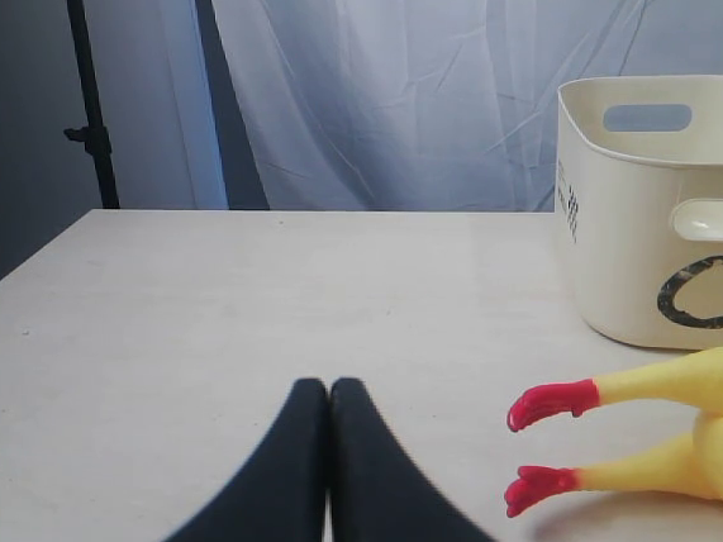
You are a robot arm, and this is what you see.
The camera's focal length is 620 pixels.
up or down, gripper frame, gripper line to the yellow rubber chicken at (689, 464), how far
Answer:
Go 138 millimetres down.
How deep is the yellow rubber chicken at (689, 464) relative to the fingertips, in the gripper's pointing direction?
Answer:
159 millimetres along the approach axis.
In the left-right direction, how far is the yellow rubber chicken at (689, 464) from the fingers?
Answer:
182 millimetres to the right, roughly.
